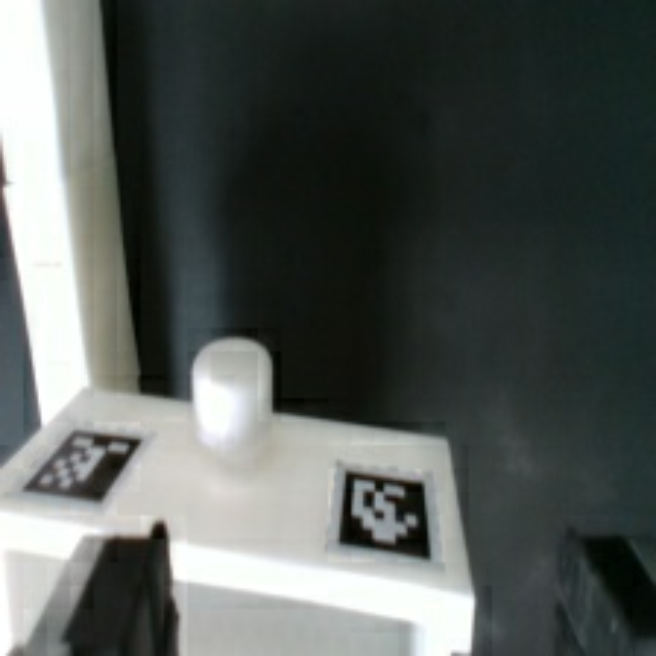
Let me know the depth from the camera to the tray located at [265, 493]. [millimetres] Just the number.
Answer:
112
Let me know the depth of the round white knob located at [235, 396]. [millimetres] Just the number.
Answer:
103
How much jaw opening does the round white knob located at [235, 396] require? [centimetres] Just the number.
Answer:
1.7
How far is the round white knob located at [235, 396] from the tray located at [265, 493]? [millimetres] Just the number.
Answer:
17
